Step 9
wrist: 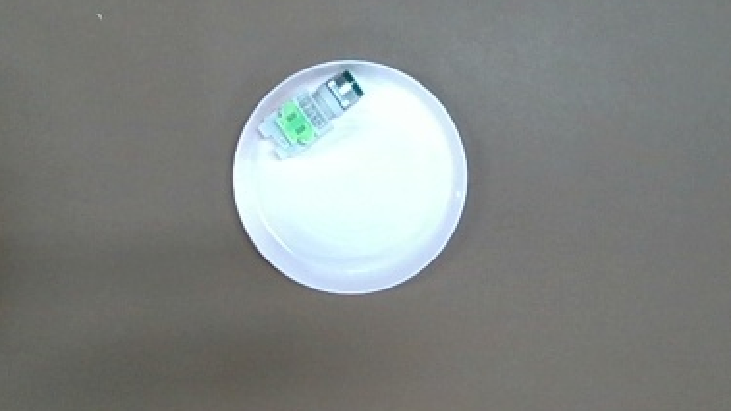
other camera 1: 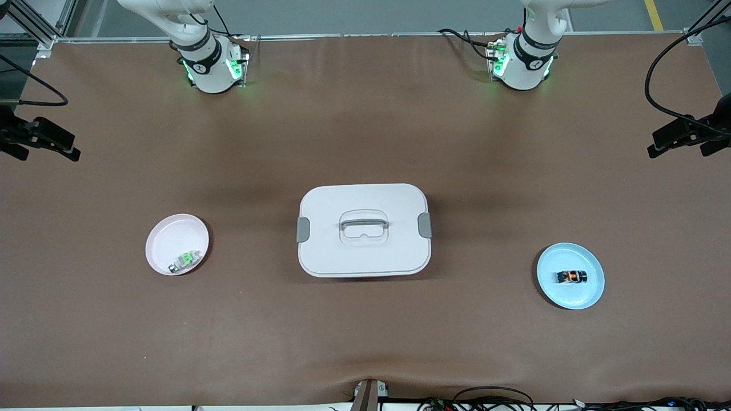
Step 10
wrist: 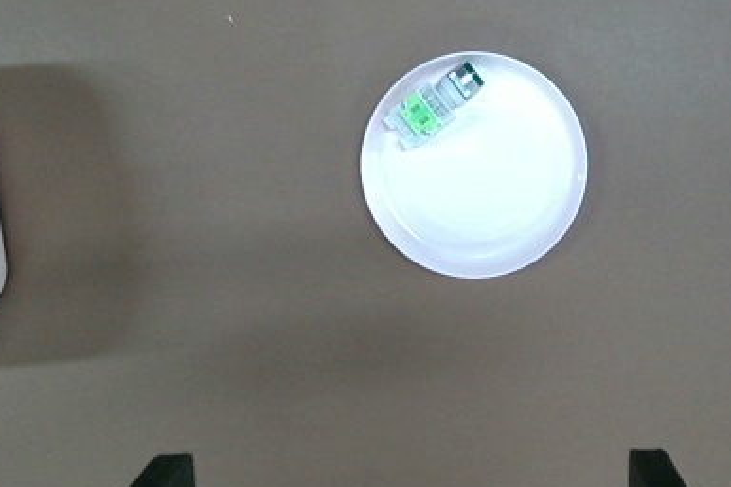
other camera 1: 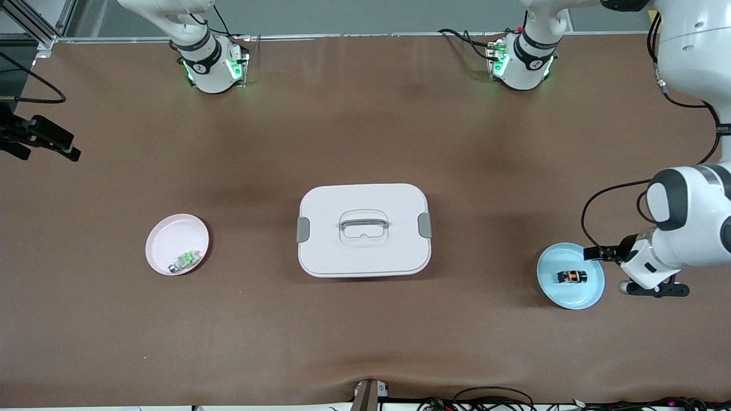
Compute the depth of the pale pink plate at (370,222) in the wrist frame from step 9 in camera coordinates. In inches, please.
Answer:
23.9 inches
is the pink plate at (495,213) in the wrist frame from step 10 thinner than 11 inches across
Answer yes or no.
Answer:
yes
